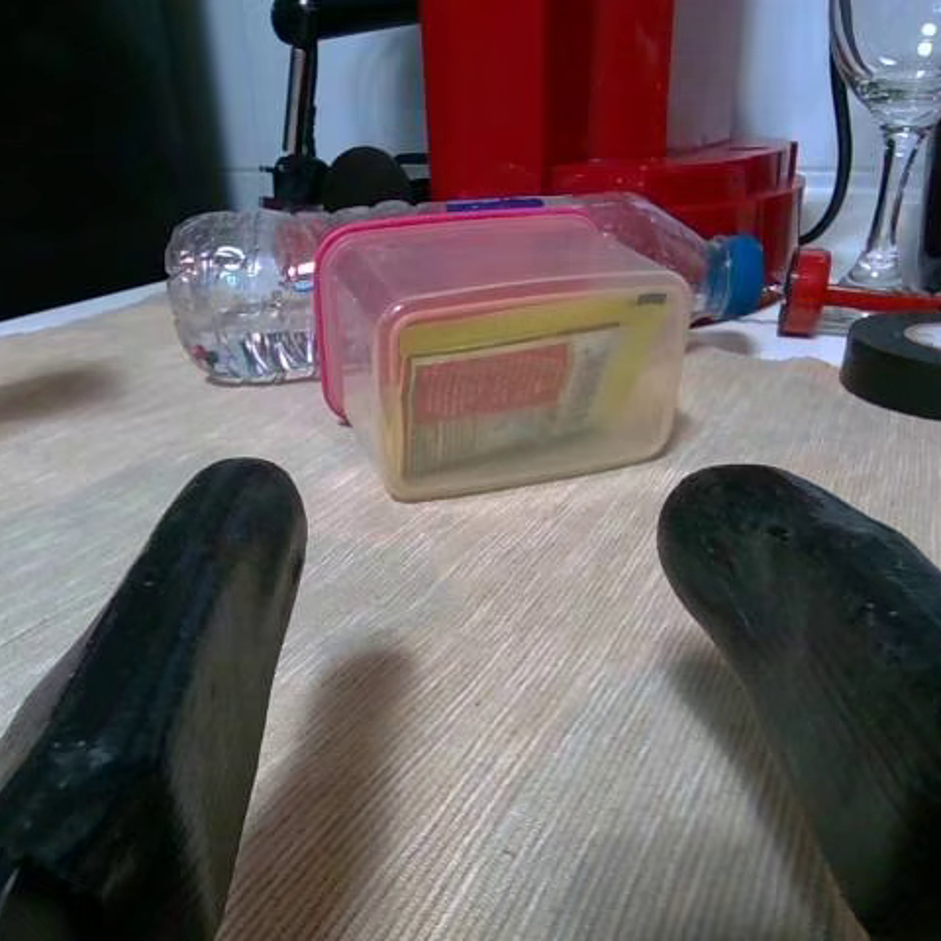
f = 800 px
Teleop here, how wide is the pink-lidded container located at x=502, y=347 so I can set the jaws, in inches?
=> 4.1 in
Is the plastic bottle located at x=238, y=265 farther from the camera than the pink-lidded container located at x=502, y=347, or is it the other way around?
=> the plastic bottle
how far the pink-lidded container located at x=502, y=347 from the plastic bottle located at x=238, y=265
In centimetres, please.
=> 13.0 cm
